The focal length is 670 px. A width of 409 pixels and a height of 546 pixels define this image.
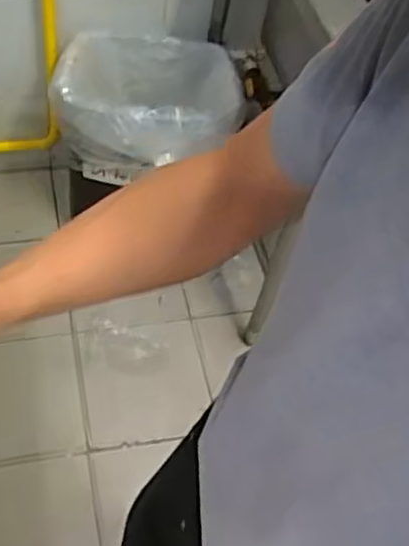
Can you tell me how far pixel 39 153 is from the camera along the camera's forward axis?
72.13 inches

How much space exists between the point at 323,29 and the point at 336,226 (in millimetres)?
1257

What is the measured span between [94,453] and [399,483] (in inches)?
48.90

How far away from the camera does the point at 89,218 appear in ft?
1.589

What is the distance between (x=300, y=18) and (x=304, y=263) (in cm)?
121.9

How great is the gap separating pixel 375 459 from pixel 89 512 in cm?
117.4

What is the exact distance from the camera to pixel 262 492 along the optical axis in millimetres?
427

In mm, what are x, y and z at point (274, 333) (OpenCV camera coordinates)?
(45, 39, 447)

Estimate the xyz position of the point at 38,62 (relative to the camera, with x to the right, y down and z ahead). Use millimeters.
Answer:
(-437, -555, 1706)

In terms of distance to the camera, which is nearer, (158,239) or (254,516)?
(254,516)

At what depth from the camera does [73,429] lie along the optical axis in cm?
149.6

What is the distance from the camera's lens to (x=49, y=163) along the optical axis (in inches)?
73.67

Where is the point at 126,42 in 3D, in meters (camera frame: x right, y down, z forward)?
(-0.188, -0.557, 1.576)

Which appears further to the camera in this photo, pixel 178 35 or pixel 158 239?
pixel 178 35

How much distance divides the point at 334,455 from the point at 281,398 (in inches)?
2.85

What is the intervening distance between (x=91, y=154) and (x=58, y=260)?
111.9cm

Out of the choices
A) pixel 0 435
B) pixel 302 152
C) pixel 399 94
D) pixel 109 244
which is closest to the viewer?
pixel 399 94

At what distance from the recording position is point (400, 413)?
30.2cm

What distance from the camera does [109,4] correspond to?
1564 millimetres

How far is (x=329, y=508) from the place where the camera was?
36.2 cm

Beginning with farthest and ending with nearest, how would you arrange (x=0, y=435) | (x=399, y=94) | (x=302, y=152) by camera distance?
(x=0, y=435)
(x=302, y=152)
(x=399, y=94)

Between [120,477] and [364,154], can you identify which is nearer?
[364,154]

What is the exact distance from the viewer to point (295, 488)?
0.392 metres
